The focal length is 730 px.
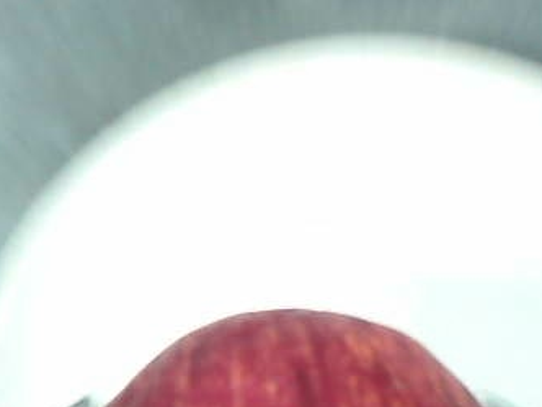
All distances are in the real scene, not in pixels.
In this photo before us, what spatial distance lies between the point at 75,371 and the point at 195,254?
48 mm

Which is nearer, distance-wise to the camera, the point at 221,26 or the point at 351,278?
the point at 351,278

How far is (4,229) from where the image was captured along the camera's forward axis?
0.22 meters

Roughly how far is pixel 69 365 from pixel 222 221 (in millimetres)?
60

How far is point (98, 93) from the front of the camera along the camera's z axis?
226mm

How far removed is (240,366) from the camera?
0.09 metres

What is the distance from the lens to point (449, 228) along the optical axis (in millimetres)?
200

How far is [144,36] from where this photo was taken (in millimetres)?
227

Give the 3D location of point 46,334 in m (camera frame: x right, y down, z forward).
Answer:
(-0.063, 0.037, 0.206)

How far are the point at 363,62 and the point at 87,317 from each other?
0.10 metres

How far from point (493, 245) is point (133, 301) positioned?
10.1 cm

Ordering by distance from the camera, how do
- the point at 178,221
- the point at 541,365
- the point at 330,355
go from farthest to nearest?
the point at 178,221
the point at 541,365
the point at 330,355

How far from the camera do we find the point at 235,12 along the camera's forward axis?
0.736 feet

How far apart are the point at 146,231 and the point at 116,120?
3.6cm

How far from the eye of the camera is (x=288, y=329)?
98mm

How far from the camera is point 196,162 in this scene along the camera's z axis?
214 millimetres

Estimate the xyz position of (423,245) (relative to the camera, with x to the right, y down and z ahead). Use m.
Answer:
(0.042, 0.012, 0.201)

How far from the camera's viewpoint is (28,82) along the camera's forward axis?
230mm

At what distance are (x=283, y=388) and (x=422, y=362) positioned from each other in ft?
0.07

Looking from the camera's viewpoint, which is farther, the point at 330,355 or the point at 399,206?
the point at 399,206

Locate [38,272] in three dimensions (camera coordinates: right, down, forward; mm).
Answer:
(-65, 19, 206)

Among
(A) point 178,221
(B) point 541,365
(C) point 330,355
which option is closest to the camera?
(C) point 330,355

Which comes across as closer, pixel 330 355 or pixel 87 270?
pixel 330 355
